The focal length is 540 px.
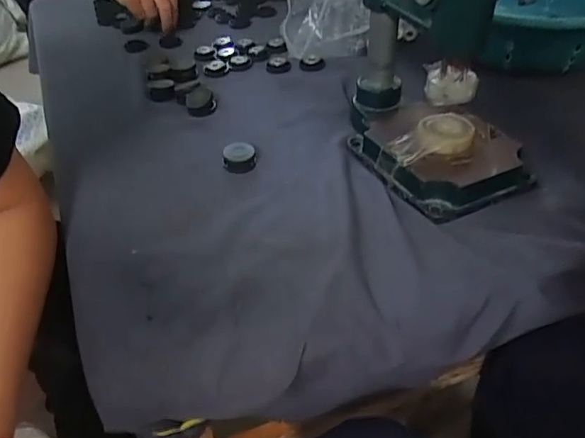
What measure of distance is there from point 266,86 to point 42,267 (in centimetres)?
38.5

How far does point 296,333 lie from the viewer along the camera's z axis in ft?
1.273

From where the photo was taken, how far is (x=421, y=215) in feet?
1.587

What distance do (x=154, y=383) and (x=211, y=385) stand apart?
39mm

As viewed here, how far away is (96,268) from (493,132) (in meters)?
0.393

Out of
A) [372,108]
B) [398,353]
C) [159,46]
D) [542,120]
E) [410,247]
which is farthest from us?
[159,46]

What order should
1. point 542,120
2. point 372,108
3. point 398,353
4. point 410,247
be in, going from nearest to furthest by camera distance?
point 398,353 → point 410,247 → point 372,108 → point 542,120

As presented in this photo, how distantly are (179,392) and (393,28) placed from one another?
41.2 cm

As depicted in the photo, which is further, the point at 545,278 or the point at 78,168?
the point at 78,168

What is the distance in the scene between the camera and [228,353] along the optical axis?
37.6cm

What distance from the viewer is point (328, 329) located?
15.41 inches

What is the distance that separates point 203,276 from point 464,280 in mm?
206

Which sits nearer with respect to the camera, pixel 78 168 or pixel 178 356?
pixel 178 356

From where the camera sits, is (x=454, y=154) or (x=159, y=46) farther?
(x=159, y=46)

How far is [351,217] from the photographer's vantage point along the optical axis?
49.5 centimetres

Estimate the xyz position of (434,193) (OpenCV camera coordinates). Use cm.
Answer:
(12.2, -2.2, 48.2)

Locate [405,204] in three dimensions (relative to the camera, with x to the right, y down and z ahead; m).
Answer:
(0.100, -0.013, 0.495)

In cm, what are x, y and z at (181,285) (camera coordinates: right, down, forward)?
(-8.9, 5.4, 42.6)

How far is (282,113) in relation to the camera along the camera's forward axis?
0.628 m

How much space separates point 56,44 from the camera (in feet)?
2.758

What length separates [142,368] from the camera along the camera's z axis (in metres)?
0.368

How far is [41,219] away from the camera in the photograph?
0.461 metres

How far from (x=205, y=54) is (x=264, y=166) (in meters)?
0.293
